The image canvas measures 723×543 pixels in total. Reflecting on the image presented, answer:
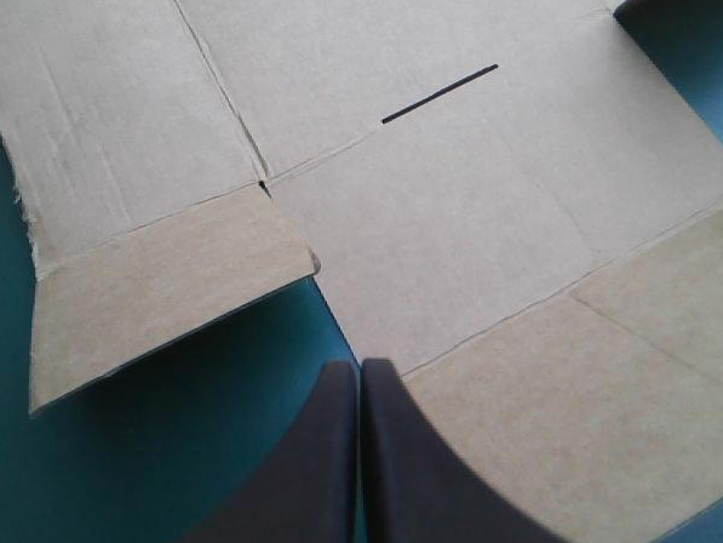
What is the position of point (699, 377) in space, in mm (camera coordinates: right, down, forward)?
(122, 38, 222)

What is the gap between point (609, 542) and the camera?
0.206 meters

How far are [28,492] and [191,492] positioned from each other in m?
0.059

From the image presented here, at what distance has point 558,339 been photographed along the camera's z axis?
0.749 feet

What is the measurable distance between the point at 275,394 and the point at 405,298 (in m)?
0.061

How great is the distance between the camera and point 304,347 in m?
0.231

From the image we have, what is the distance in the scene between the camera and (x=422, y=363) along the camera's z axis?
0.746ft

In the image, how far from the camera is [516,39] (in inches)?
10.70

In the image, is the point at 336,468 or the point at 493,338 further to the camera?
the point at 493,338

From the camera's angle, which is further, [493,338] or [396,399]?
[493,338]

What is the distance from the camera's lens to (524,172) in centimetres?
25.1

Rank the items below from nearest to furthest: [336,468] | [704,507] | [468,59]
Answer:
[336,468], [704,507], [468,59]

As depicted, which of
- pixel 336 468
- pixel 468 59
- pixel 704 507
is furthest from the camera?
pixel 468 59

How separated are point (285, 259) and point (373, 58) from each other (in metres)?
0.125

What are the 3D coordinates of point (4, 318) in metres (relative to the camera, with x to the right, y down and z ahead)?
(-0.141, 0.018, 0.237)

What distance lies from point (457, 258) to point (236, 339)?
0.092 meters

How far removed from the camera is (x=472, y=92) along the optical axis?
0.866 feet

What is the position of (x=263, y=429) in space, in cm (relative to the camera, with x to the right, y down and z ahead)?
(-3.6, 5.8, 22.2)

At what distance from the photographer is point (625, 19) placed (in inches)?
10.73

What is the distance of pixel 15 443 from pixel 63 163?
0.117 meters

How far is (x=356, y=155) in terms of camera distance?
0.256m

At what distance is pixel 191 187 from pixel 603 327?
0.575 ft

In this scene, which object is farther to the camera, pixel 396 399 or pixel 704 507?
pixel 704 507
